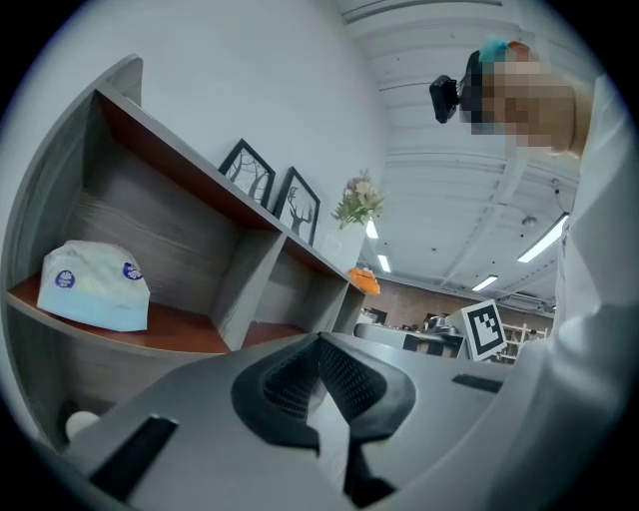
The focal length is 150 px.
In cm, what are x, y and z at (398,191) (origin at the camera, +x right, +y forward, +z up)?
(112.6, 192.0, 93.6)

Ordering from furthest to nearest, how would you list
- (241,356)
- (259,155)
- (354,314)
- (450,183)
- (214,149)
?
(450,183) → (354,314) → (259,155) → (214,149) → (241,356)

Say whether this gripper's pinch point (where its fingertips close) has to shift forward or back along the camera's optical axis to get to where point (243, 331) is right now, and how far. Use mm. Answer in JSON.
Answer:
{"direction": "forward", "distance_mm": 94}

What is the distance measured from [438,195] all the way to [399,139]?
0.92 m

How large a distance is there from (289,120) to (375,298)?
4859 millimetres

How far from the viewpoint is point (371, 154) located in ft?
2.71

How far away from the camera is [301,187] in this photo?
40.3 cm

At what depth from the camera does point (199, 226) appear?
0.757 feet

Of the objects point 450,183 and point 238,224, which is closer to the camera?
point 238,224

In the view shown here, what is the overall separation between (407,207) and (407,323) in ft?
11.39

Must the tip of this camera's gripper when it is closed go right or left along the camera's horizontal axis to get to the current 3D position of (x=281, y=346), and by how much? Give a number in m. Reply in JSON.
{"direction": "left", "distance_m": 0.033}

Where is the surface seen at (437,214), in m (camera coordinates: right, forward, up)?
(1.775, 1.897, 0.639)

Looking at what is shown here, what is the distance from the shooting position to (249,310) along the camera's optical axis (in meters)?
0.21

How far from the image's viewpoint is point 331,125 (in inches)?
18.91

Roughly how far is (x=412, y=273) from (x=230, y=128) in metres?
4.83

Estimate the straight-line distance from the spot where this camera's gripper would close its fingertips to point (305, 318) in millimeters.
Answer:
425

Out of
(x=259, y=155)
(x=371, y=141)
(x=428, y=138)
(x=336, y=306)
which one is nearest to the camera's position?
(x=259, y=155)

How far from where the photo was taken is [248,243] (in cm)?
27.1

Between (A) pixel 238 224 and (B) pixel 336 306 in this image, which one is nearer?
(A) pixel 238 224

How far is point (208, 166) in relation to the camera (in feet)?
0.42

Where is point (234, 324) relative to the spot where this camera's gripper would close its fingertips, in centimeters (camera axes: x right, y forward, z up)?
(-14.7, 10.2, -5.8)

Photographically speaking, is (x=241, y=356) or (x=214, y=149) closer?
(x=241, y=356)

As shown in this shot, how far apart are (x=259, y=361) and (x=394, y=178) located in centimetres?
227.1

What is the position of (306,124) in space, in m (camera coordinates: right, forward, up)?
(-0.045, 0.383, 0.416)

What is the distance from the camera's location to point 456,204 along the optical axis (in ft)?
5.15

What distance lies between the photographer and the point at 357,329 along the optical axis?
0.18 meters

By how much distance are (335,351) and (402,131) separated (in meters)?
1.95
